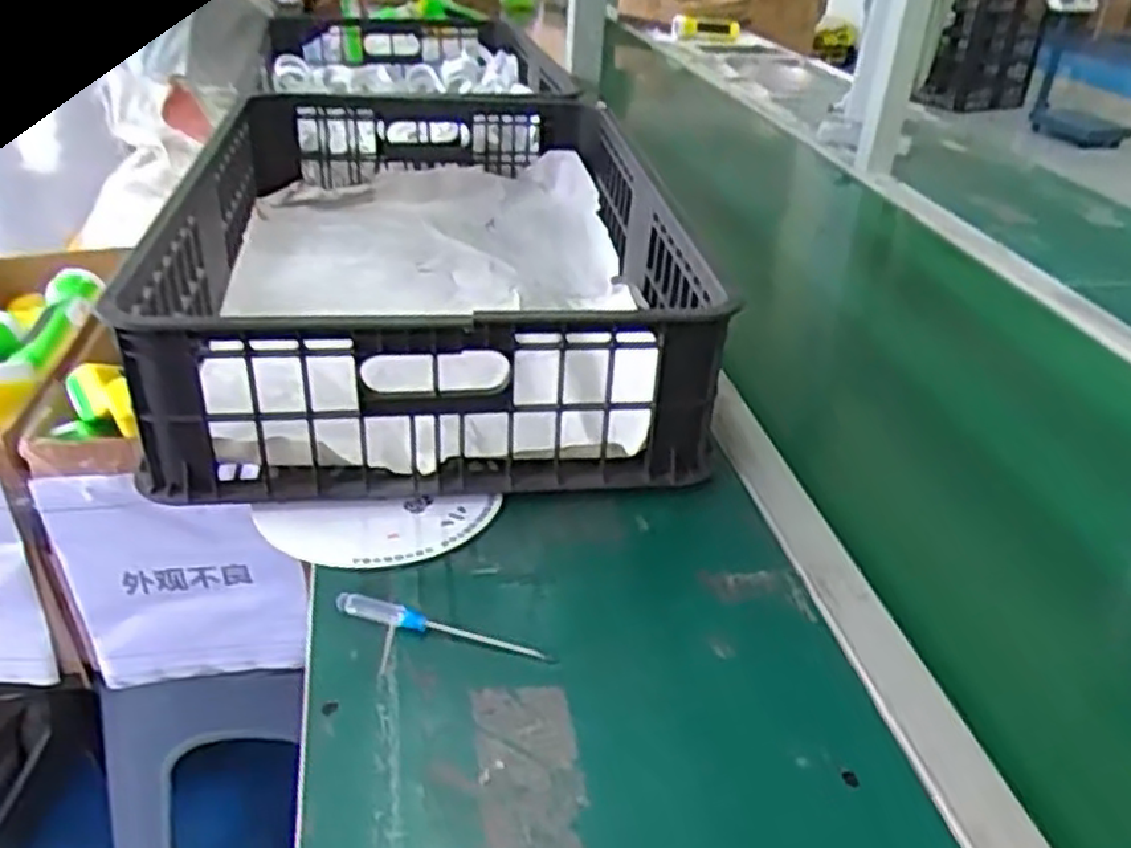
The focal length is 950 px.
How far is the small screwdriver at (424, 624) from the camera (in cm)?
54.1
